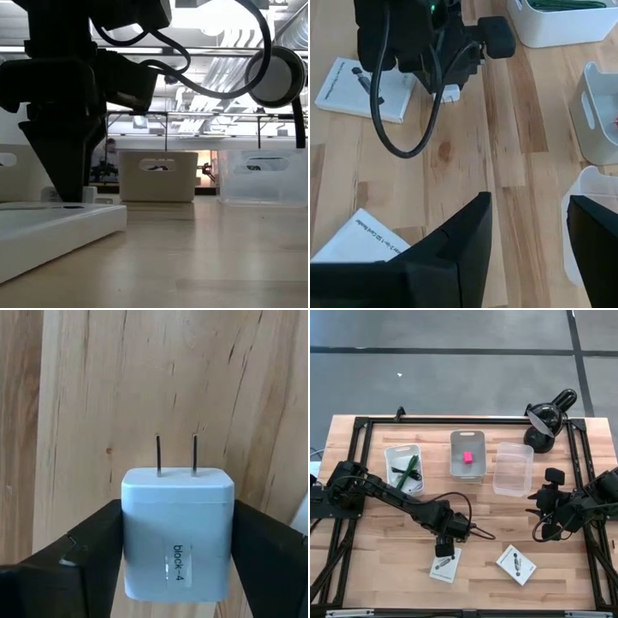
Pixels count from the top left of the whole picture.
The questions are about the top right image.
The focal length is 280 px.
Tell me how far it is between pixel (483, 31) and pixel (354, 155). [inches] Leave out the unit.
9.1
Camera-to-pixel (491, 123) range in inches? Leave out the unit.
16.5
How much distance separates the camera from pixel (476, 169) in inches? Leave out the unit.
15.3
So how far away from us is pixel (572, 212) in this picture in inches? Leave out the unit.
3.6
